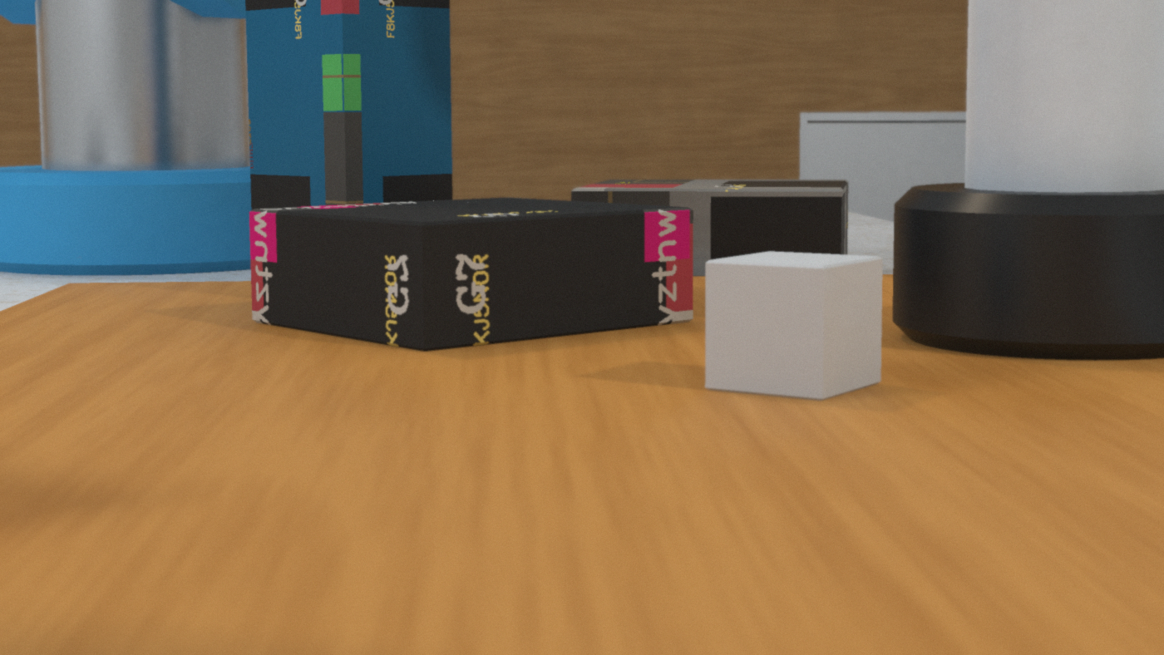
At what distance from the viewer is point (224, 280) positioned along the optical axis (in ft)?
1.935

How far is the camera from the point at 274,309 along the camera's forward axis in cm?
44.4

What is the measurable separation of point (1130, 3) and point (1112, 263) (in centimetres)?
5.7

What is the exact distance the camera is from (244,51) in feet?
2.171

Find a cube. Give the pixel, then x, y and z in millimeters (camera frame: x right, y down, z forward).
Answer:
(793, 324), at (39, -1, 328)

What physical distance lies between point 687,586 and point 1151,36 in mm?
233

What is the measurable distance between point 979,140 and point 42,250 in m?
0.345

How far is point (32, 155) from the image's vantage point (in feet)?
8.768

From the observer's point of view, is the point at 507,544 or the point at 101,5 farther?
the point at 101,5

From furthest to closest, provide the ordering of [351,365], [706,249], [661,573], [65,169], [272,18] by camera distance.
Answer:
[65,169] > [706,249] > [272,18] > [351,365] > [661,573]

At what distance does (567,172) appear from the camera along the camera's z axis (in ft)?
9.629

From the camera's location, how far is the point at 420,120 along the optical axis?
497 mm

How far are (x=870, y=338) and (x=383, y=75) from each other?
195 mm

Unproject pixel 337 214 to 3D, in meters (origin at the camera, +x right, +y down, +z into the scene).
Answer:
(-0.058, -0.027, 0.422)

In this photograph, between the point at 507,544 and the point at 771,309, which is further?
the point at 771,309

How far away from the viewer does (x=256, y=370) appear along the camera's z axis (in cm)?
37.1

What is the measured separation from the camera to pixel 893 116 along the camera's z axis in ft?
4.752

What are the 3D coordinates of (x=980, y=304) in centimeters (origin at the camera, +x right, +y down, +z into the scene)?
(8.5, -0.5, 38.1)
